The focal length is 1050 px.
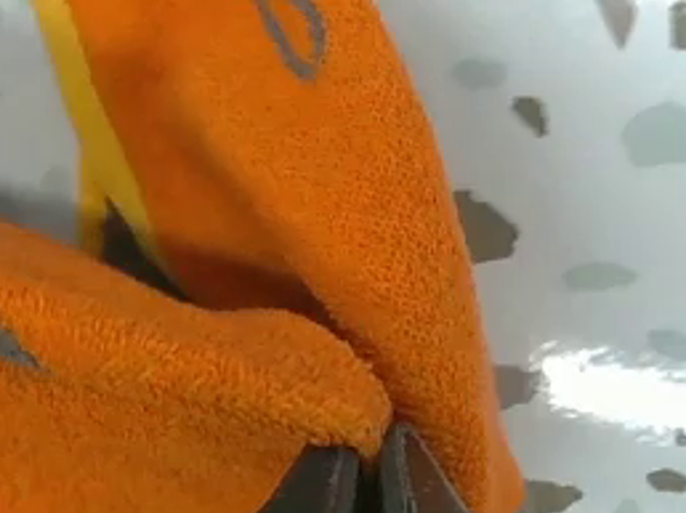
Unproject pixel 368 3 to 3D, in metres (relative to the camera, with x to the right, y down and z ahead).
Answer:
(0.005, -0.049, 0.207)

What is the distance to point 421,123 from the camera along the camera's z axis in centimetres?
19.8

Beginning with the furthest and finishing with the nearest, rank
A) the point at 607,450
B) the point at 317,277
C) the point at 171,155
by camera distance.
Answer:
1. the point at 607,450
2. the point at 171,155
3. the point at 317,277

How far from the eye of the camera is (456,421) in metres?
0.175

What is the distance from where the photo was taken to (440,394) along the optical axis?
0.175 m

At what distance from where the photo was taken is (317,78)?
205 millimetres

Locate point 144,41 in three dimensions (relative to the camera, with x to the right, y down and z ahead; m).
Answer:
(-0.042, -0.046, 0.229)

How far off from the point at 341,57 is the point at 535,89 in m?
0.053

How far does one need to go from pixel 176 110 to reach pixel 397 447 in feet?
0.380

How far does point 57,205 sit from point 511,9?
114 millimetres

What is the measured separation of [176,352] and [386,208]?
0.046m

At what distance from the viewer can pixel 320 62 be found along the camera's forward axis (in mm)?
206

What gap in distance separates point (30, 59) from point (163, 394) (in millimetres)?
105

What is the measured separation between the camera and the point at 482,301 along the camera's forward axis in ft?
0.807

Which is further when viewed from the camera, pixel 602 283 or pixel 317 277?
pixel 602 283

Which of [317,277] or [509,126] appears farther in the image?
[509,126]

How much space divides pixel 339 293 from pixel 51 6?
10.3 centimetres

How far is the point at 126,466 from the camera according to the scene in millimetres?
190

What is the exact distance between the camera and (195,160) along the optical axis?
0.735 ft

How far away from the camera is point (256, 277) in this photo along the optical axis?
0.222 m

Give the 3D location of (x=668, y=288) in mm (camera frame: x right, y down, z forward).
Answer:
(76, 8, 241)

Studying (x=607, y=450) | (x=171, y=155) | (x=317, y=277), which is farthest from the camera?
(x=607, y=450)

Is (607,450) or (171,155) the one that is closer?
(171,155)
